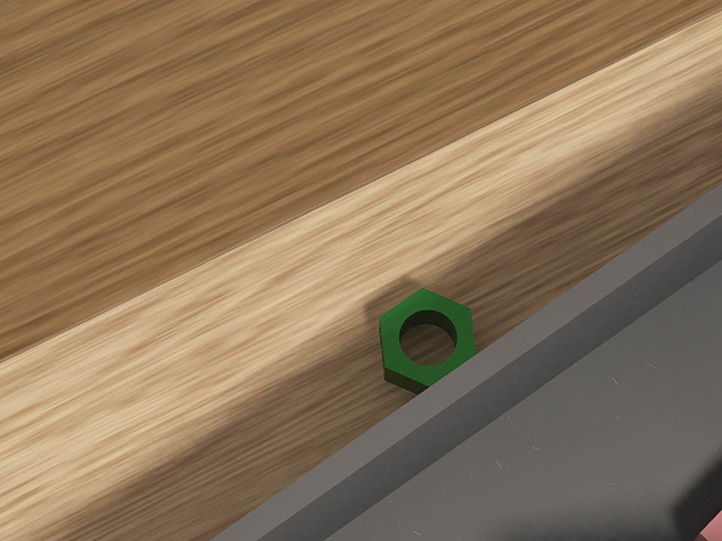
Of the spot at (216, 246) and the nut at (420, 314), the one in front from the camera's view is the nut at (420, 314).
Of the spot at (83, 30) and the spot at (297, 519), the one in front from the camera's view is the spot at (297, 519).
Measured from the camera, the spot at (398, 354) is 74.3 cm away.
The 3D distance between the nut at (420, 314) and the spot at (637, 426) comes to 8.6 cm.
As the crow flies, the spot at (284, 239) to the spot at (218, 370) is 5.4 cm.
